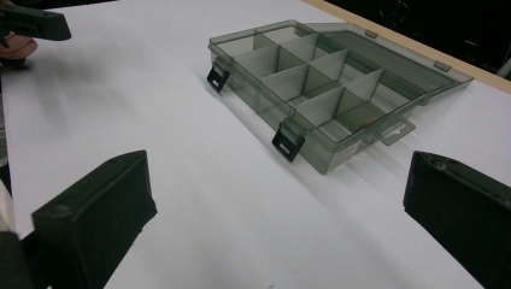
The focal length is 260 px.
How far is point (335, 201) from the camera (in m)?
0.205
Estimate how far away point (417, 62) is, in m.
0.363
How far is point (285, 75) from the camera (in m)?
0.258
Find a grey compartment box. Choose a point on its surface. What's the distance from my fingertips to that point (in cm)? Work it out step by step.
Where the fingertips would meet: at (275, 159), depth ≈ 11.2 cm
Grey compartment box: at (334, 84), depth ≈ 25.2 cm
Forward = object depth - fingertip depth = 25.2 - 11.2 = 14.0 cm
Right of the fingertips ≈ 6.8 cm
Down from the fingertips ≈ -6.4 cm
Distance = √(forward² + right² + down²) = √(14.0² + 6.8² + (-6.4)²) = 16.8 cm
